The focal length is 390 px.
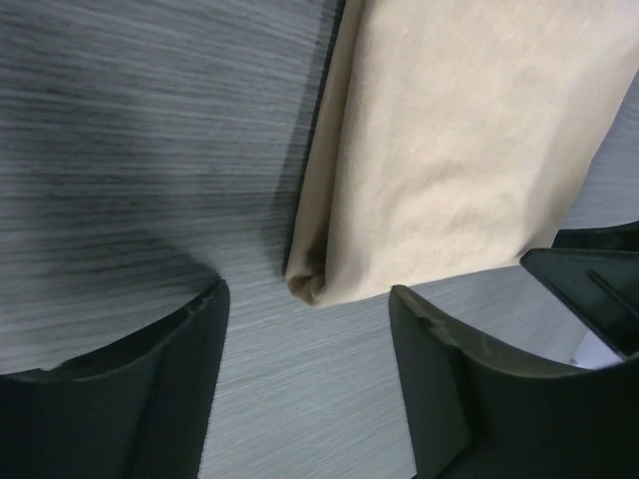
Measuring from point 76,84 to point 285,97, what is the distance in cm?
6.1

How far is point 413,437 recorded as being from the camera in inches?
4.51

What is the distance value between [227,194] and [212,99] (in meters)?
0.031

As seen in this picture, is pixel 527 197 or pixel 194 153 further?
pixel 527 197

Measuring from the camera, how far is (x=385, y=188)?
160mm

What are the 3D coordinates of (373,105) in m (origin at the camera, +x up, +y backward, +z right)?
(0.048, -0.139, 0.019)

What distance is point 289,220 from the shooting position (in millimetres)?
156

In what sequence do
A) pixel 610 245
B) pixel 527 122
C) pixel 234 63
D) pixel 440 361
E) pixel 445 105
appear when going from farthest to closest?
1. pixel 610 245
2. pixel 527 122
3. pixel 445 105
4. pixel 234 63
5. pixel 440 361

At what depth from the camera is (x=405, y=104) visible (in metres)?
0.150

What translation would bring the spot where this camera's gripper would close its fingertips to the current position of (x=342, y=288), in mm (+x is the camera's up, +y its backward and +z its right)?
(-1, -14, 13)

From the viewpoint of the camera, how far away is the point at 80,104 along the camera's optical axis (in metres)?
0.098

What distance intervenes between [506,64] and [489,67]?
0.48 inches

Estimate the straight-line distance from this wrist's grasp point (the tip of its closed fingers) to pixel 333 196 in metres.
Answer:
0.037

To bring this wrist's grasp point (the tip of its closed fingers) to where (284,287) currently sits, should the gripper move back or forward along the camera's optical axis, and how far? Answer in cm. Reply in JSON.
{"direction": "forward", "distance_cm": 2.1}

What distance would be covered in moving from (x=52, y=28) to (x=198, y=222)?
0.209 ft

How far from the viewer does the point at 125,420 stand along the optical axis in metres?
0.066

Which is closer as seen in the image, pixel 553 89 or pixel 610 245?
pixel 553 89

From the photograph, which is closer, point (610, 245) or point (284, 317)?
point (284, 317)

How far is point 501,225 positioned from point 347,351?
0.386 ft

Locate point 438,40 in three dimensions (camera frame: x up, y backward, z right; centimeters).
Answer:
(7.6, -14.7, 4.5)

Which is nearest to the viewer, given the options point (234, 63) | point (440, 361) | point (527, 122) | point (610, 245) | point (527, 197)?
point (440, 361)

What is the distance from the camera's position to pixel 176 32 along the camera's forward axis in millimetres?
104

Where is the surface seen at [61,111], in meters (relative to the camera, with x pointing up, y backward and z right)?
(0.032, -0.096, -0.064)

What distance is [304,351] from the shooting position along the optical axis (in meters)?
0.200

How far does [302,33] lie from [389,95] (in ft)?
0.125

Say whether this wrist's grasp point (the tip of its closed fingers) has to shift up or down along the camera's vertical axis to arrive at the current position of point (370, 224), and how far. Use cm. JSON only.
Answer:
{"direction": "up", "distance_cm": 2.5}

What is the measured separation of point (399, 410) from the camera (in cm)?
31.2
